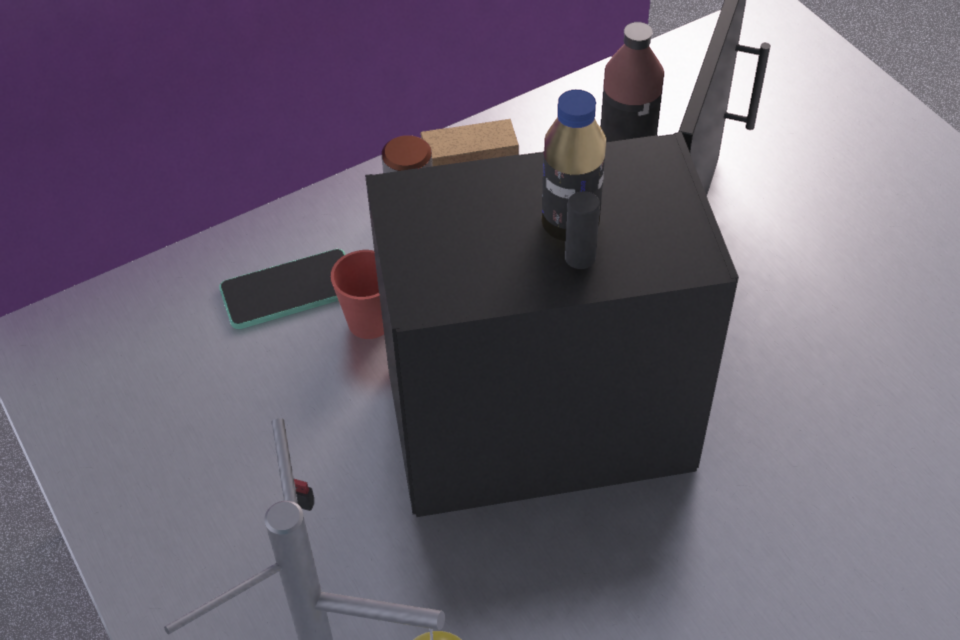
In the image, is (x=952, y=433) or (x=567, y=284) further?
(x=952, y=433)

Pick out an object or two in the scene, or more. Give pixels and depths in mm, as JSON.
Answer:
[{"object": "plug", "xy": [304, 495], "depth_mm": 1058}, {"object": "bottle", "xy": [571, 158], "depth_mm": 1014}]

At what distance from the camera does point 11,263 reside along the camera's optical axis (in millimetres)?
1741

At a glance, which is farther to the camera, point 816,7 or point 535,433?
point 816,7

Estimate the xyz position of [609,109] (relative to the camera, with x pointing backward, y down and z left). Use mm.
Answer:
(-1469, -235, -145)

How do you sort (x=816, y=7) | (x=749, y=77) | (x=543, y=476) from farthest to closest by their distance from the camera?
1. (x=816, y=7)
2. (x=749, y=77)
3. (x=543, y=476)

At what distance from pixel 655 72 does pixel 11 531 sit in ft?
4.632

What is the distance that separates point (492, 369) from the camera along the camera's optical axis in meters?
1.091

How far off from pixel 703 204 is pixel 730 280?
0.085 metres

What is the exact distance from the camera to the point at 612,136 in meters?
1.494

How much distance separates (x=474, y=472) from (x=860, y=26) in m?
2.166

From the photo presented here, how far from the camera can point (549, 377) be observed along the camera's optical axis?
1115mm

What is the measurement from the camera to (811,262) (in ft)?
4.744

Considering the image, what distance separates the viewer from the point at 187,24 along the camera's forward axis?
1.631m

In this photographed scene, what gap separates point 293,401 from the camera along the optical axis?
52.79 inches

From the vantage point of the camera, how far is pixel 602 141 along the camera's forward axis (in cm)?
102.2

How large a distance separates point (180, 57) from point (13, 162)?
0.244 m

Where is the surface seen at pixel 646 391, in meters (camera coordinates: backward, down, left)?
(-1.157, 0.063, -0.146)
